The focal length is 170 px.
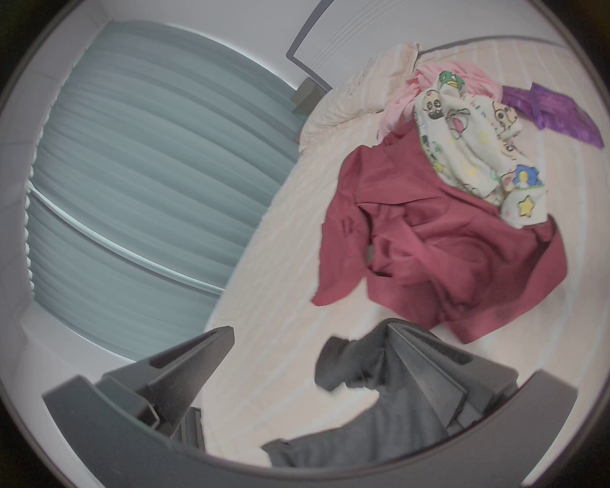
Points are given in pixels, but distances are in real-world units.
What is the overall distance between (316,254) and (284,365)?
281 mm

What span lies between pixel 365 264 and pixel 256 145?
1266 millimetres

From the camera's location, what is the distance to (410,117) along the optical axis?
0.230 meters

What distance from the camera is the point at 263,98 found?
1016 millimetres

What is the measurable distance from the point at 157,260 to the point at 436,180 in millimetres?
1653

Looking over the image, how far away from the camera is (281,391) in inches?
11.68

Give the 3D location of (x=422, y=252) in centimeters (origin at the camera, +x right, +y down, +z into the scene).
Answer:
(12.3, 0.8, 15.2)

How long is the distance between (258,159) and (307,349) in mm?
1266

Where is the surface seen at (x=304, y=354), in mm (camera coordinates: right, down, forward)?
(-2, 228, 304)

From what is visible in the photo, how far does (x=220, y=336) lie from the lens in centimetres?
7.5

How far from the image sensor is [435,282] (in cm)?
14.2

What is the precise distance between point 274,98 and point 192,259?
4.787ft

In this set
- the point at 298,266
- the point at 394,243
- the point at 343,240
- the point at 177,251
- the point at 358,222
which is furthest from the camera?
the point at 177,251

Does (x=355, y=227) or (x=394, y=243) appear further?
(x=355, y=227)

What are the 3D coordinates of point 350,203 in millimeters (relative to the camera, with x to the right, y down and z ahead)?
(90, -80, 318)

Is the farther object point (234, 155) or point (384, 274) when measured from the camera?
point (234, 155)

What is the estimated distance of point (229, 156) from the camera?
3.501 feet

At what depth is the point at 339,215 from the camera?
348mm

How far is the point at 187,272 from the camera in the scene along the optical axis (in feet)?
3.975

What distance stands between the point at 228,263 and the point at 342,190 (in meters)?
1.280

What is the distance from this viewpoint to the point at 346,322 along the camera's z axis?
267 millimetres

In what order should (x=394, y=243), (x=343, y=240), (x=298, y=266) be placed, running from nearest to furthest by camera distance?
(x=394, y=243) → (x=343, y=240) → (x=298, y=266)

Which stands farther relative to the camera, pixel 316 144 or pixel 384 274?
pixel 316 144
